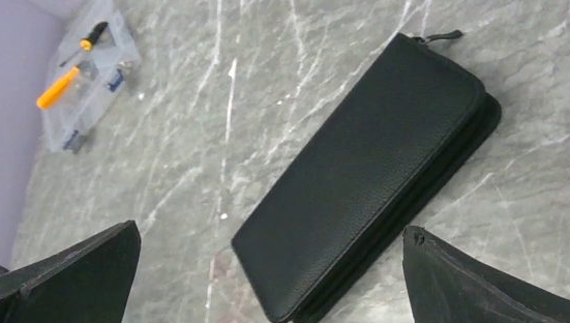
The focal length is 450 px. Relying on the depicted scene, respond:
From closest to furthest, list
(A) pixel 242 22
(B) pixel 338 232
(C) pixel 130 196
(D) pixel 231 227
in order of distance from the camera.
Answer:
1. (B) pixel 338 232
2. (D) pixel 231 227
3. (A) pixel 242 22
4. (C) pixel 130 196

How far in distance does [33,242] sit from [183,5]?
435 mm

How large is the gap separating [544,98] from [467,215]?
0.09 metres

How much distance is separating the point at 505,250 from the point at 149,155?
1.367ft

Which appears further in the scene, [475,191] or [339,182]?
[339,182]

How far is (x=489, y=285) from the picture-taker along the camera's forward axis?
9.1 centimetres

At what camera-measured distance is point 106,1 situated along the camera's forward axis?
736 millimetres

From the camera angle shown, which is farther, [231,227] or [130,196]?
[130,196]

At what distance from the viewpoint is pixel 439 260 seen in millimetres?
111

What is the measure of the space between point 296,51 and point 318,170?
0.15 metres

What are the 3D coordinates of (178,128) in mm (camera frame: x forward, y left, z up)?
(528, 125, 38)

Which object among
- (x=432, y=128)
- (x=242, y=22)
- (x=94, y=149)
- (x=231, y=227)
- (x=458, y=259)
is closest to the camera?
(x=458, y=259)

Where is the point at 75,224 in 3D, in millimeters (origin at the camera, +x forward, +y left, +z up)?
(628, 297, -88)

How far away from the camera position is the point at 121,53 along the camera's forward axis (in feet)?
2.02

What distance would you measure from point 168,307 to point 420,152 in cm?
30.5

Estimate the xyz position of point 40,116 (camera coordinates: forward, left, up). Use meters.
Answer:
(0.847, 0.462, 0.085)

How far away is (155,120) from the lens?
0.56m

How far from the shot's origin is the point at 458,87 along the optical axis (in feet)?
0.92

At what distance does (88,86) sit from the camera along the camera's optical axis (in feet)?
2.22

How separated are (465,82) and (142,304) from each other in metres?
0.39

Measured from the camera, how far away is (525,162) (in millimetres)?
276

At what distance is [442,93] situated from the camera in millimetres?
287

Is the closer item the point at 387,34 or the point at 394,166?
the point at 394,166
